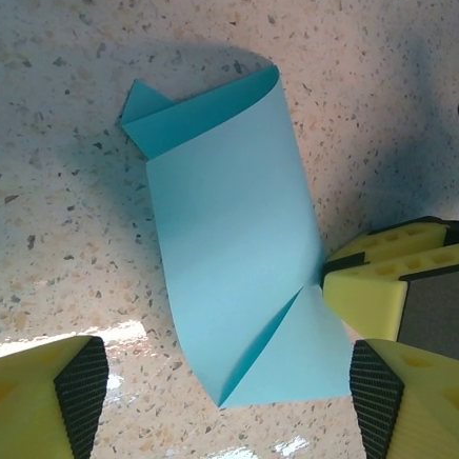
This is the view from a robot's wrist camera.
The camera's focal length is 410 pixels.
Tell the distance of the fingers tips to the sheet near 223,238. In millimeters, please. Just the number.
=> 73
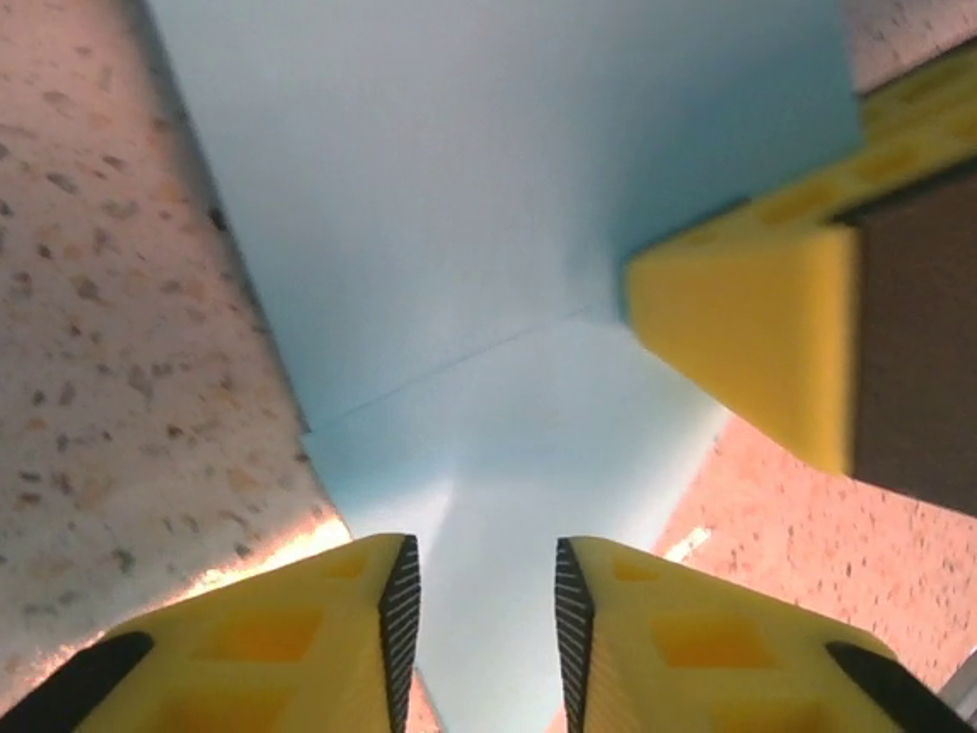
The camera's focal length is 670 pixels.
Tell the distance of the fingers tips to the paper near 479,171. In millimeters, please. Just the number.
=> 63
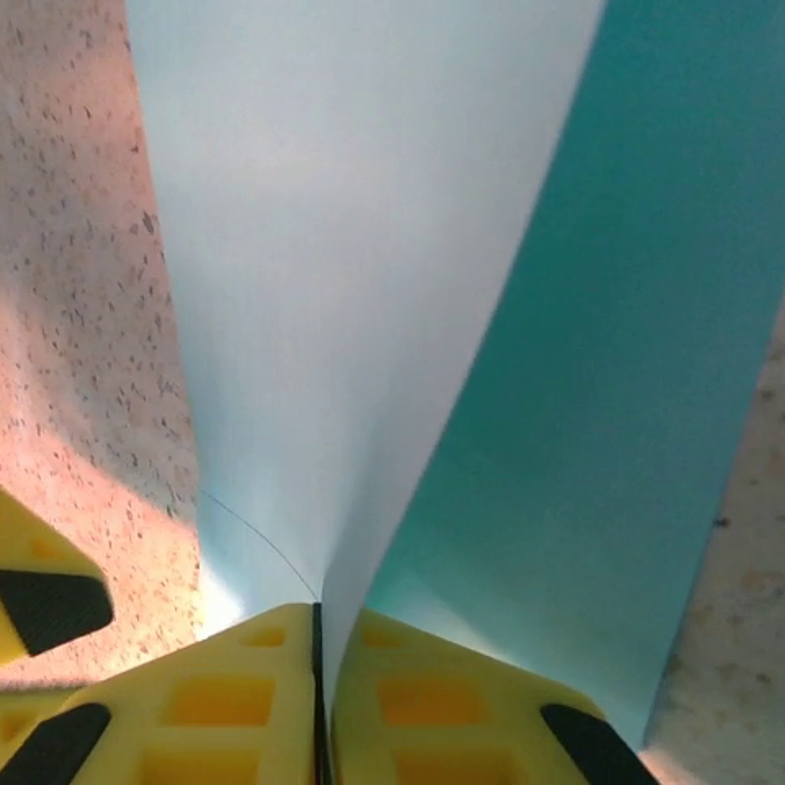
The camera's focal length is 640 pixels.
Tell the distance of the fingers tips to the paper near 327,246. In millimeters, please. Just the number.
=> 62
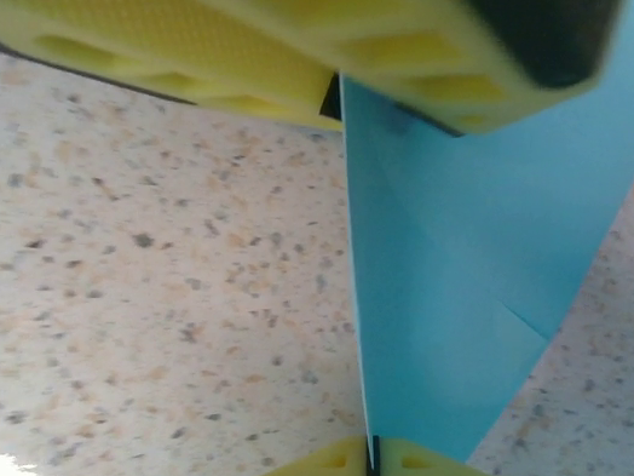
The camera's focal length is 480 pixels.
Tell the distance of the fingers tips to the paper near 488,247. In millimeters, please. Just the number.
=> 60
